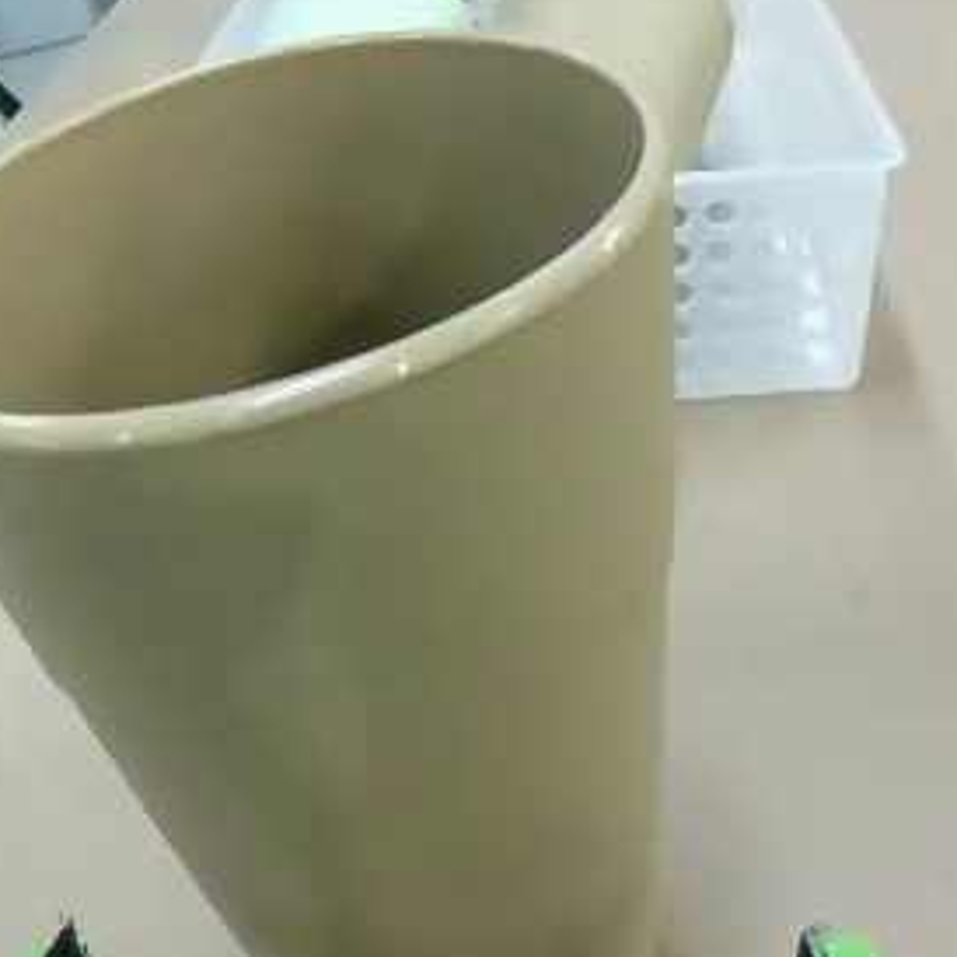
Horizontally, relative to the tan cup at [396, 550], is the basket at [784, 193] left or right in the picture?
right
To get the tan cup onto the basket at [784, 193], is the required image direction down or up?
up
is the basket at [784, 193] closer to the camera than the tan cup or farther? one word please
farther
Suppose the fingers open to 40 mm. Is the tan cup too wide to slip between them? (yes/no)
yes
